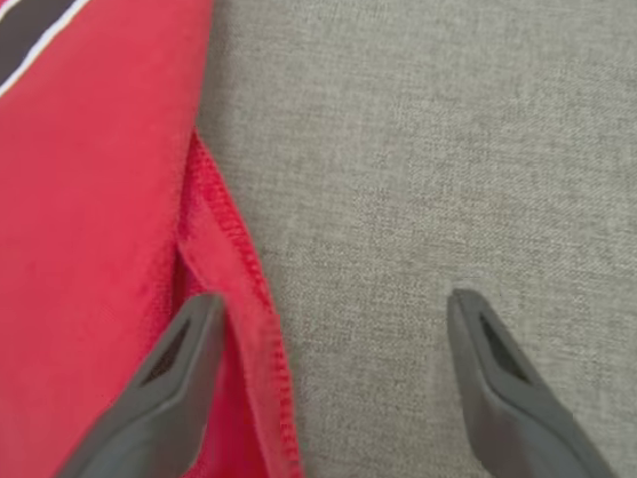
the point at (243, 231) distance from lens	0.135 meters
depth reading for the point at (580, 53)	0.162 meters
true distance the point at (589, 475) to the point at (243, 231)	0.091 meters
